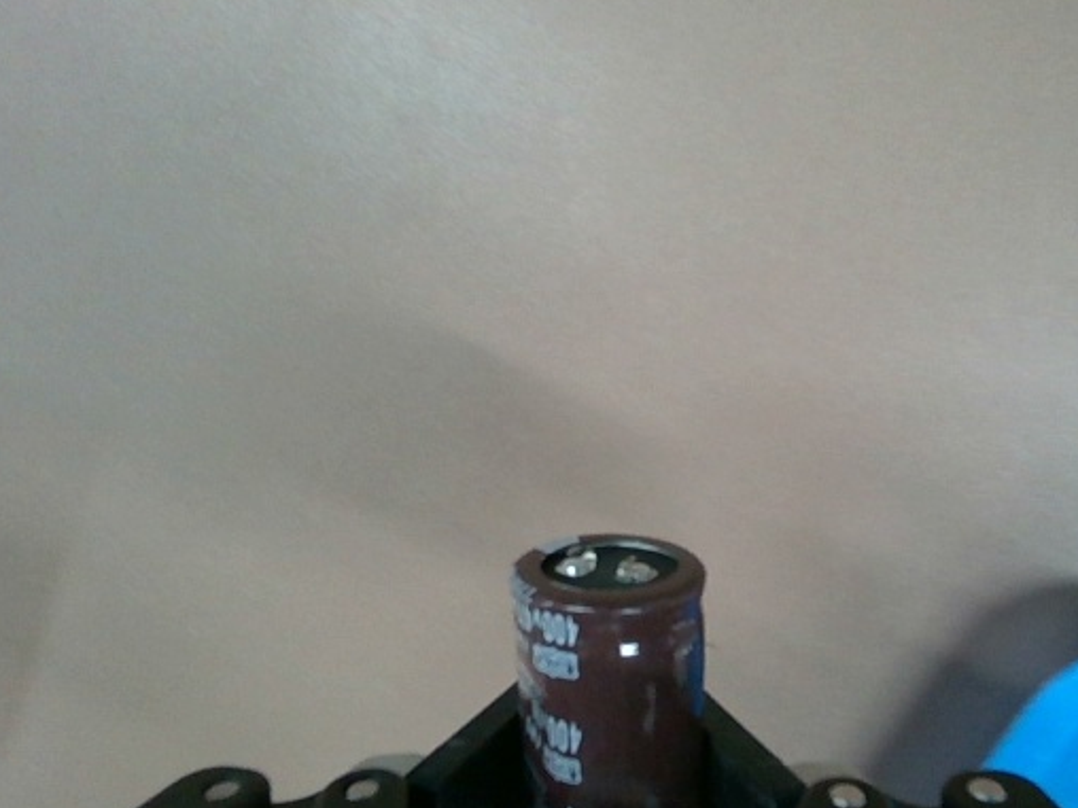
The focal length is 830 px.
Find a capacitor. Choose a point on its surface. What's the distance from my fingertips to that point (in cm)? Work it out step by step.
Where the fingertips would meet: at (610, 746), depth ≈ 16.4 cm
Capacitor: at (607, 713), depth ≈ 11.7 cm
Forward = object depth − fingertip depth = 11.7 − 16.4 = -4.7 cm
Right of the fingertips ≈ 0.3 cm
Down from the fingertips ≈ -2.3 cm
Distance = √(forward² + right² + down²) = √((-4.7)² + 0.3² + (-2.3)²) = 5.2 cm
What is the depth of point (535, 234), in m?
0.241
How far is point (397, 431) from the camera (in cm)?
25.6
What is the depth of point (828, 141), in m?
0.227
